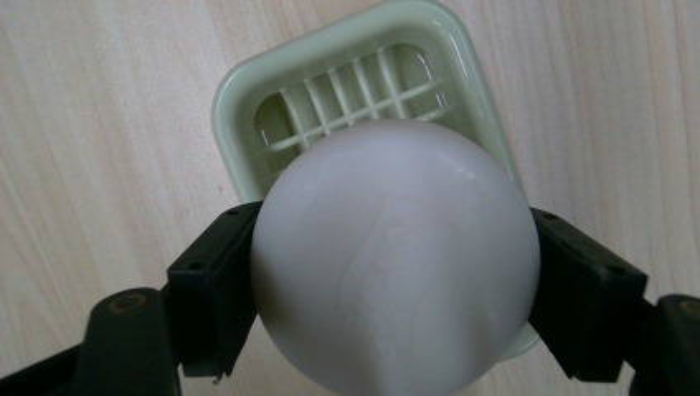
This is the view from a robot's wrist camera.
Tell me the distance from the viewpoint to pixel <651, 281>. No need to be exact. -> 0.15 m
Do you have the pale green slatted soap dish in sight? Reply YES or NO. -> YES
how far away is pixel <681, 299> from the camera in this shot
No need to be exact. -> 0.06 m
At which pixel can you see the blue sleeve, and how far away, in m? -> I can't answer that: there isn't a blue sleeve in the photo.
